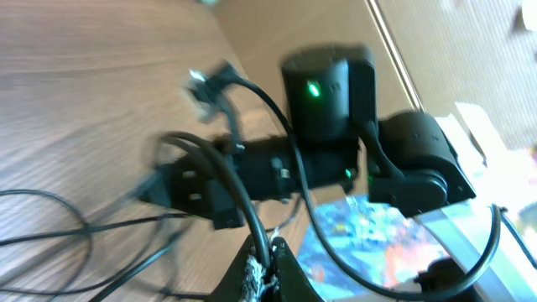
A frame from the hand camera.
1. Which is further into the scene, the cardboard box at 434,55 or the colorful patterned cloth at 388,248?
Comparing the cardboard box at 434,55 with the colorful patterned cloth at 388,248, the object at greater depth is the colorful patterned cloth.
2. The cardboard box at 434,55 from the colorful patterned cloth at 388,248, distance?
distance from the cardboard box at 434,55 to the colorful patterned cloth at 388,248 is roughly 701 mm
